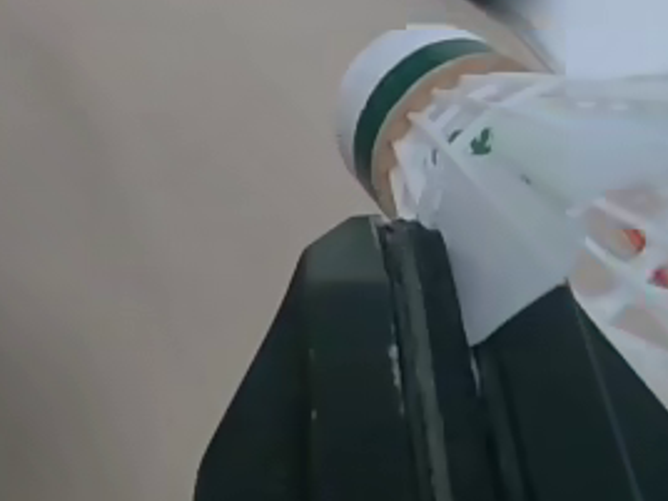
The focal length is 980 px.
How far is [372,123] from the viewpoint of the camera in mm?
114

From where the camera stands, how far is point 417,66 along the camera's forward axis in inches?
4.54

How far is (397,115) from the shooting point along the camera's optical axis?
11.1 centimetres

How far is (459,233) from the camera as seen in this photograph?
0.274 feet

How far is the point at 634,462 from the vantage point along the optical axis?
0.07 meters

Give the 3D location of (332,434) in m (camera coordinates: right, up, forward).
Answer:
(0.000, -0.012, 0.063)

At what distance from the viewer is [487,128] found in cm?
10.2

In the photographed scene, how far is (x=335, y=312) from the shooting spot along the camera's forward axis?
2.83 inches

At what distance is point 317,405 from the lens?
0.07 m

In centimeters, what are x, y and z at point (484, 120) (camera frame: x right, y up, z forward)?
(1.6, 1.4, 10.3)

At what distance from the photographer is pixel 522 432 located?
0.07m

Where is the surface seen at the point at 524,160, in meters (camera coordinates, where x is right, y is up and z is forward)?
(0.020, 0.009, 0.100)
